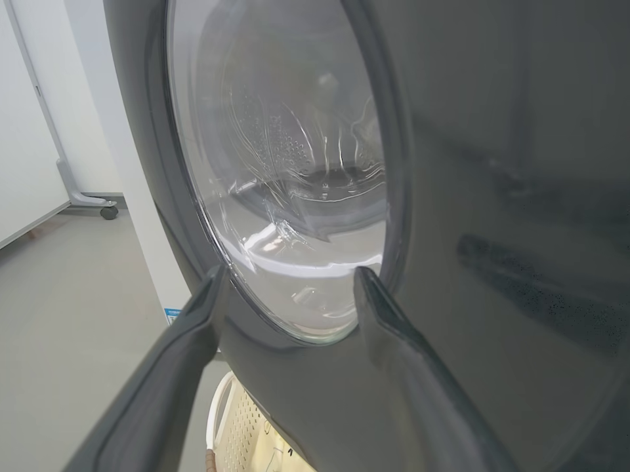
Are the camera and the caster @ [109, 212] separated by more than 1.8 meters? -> no
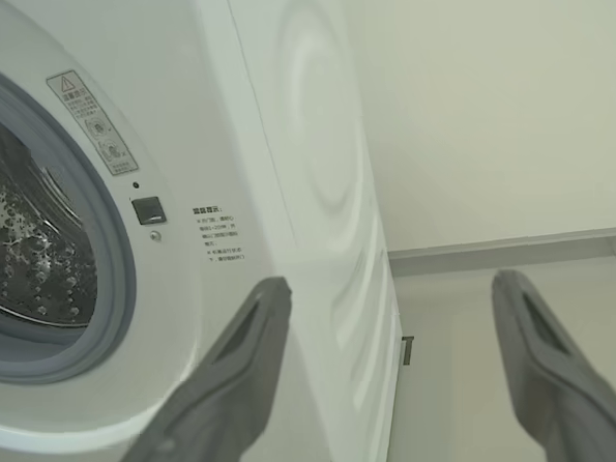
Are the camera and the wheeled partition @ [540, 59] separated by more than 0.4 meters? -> yes
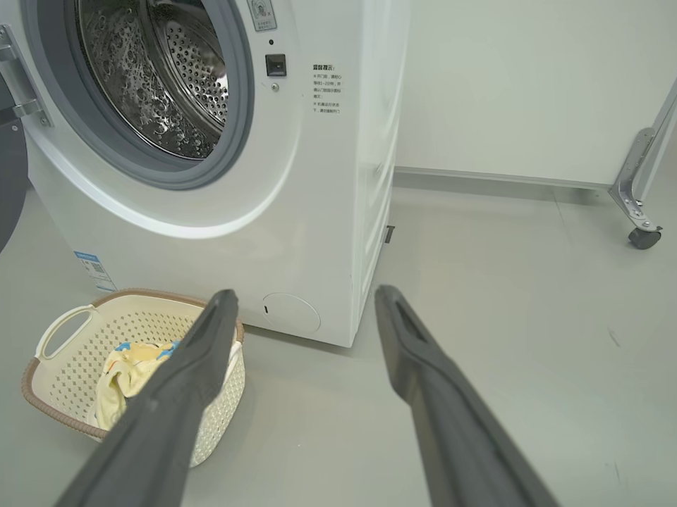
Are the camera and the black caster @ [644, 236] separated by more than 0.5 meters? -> yes
